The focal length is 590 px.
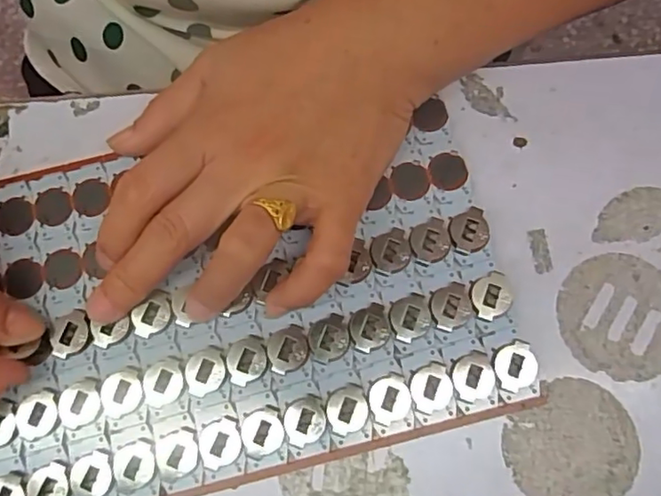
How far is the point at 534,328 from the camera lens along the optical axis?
25.8 cm

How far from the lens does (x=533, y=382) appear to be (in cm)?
25.0

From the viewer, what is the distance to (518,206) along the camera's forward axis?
0.893 feet

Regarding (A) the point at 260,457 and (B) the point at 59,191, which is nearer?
(A) the point at 260,457

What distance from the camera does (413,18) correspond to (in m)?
0.243

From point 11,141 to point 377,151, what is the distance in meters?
0.177

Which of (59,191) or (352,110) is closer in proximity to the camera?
(352,110)

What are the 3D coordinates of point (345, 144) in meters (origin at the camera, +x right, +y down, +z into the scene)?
(0.006, -0.043, 0.243)

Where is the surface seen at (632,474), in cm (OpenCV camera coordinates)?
(12.2, 9.1, 24.7)

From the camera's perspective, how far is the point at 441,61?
0.257 meters

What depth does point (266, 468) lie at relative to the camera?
9.70 inches

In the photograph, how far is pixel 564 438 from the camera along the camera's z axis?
0.821 ft

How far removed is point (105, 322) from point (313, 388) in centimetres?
9.5

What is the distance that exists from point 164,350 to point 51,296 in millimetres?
58

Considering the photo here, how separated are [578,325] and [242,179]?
15.8 cm

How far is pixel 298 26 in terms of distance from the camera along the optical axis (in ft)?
0.805

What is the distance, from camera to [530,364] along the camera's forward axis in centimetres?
25.0

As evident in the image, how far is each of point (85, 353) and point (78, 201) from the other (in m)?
0.070

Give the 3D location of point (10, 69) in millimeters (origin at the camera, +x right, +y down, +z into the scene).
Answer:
(-638, -355, 1135)

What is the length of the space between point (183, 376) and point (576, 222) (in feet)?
0.615

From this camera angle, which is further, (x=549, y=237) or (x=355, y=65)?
(x=549, y=237)
